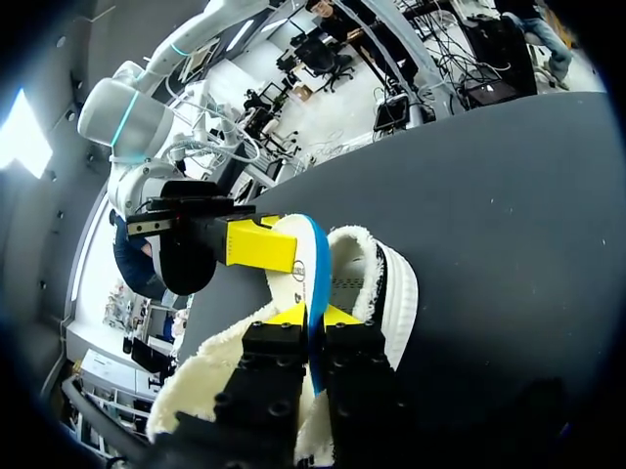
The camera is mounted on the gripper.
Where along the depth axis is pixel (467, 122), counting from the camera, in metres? It's 0.145 m away.
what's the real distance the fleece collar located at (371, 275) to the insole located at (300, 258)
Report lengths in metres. I'd say 0.040 m.
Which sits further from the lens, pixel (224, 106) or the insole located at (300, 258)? Pixel (224, 106) sits farther back.
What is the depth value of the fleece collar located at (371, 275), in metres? The camera is 0.110 m from the fleece collar located at (371, 275).
